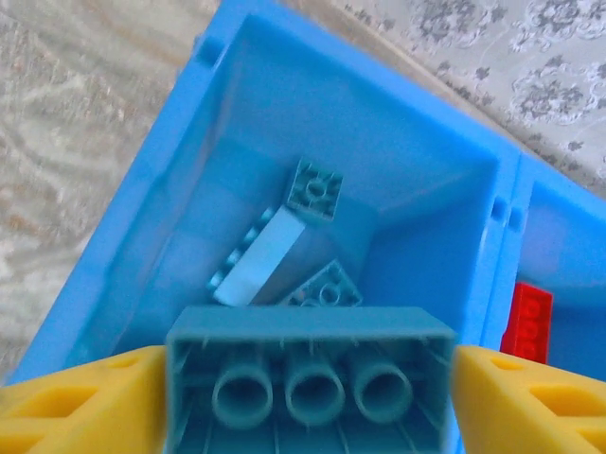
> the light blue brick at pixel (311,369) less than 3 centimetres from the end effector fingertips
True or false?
true
